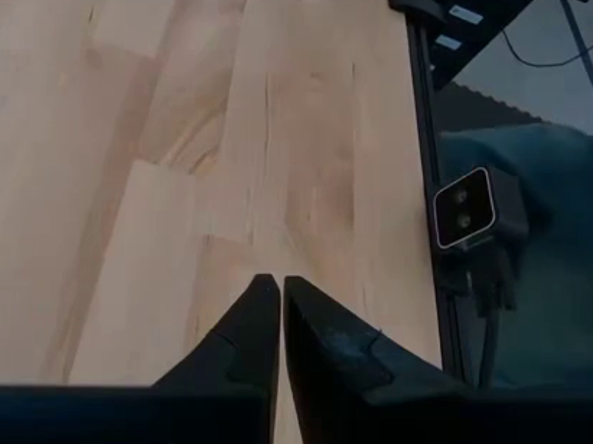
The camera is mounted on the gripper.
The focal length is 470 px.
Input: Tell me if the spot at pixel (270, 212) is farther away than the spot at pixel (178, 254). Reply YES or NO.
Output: YES
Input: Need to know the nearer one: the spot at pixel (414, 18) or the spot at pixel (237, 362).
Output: spot at pixel (237, 362)
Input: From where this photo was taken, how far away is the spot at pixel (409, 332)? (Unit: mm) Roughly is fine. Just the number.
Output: 285
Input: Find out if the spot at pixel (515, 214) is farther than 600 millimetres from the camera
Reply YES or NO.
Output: NO
